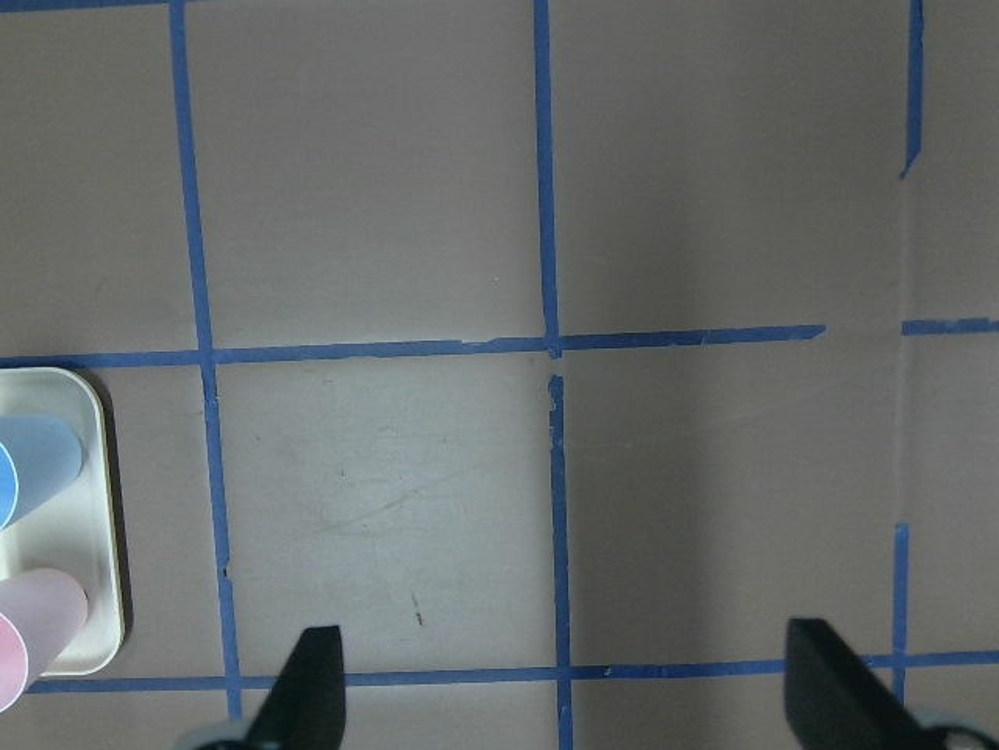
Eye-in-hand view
Q1. my fingertips and the cup near (39, 446): how far apart? Roughly is fine.
A1. 426 mm.

